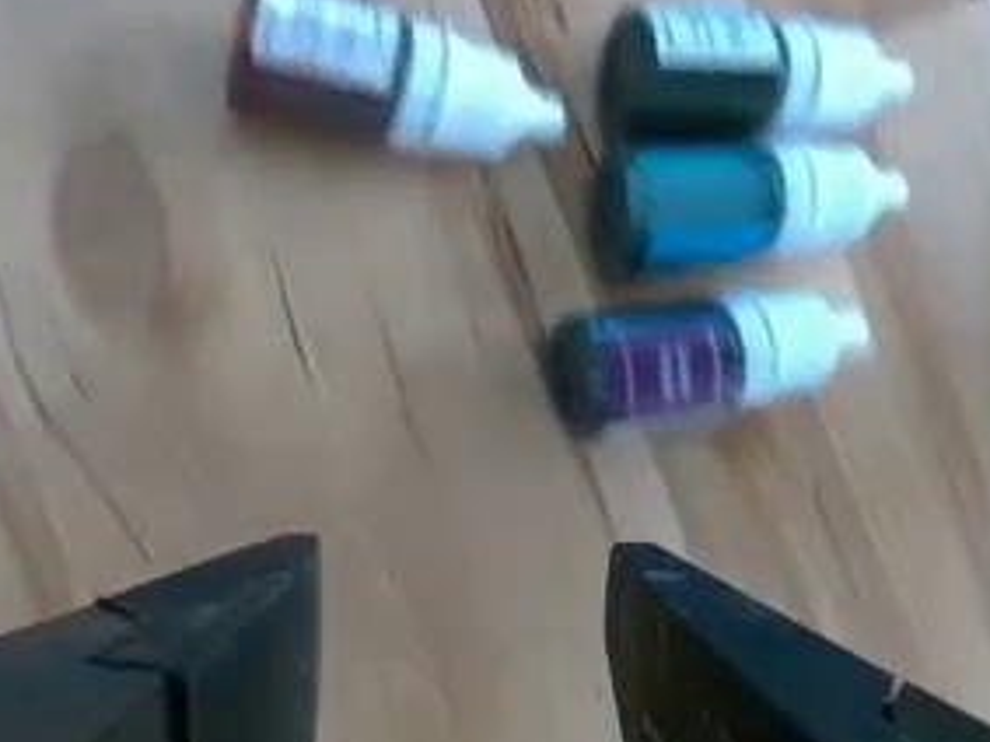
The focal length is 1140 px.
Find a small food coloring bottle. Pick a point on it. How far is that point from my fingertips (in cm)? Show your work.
Where the fingertips would meet: at (482, 588), depth ≈ 10.9 cm
Small food coloring bottle: at (718, 71), depth ≈ 16.4 cm
Forward = object depth - fingertip depth = 16.4 - 10.9 = 5.5 cm
Right of the fingertips ≈ 4.0 cm
Down from the fingertips ≈ -6.5 cm
Total distance = √(forward² + right² + down²) = √(5.5² + 4.0² + (-6.5)²) = 9.4 cm
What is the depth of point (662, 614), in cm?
8.9
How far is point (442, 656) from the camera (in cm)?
16.9
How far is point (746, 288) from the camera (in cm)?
18.3
